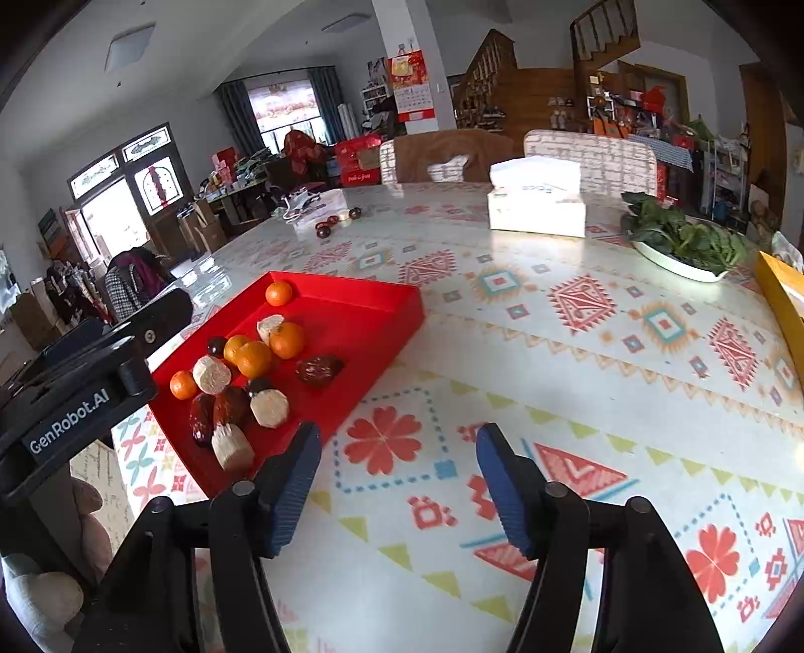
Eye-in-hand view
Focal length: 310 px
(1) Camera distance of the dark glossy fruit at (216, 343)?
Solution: 0.305 metres
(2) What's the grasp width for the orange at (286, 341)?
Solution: 0.034 metres
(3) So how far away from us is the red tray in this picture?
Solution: 0.305 metres
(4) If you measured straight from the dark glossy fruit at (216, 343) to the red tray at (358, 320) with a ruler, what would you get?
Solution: 0.166 metres
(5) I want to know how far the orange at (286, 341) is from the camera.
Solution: 0.268 metres
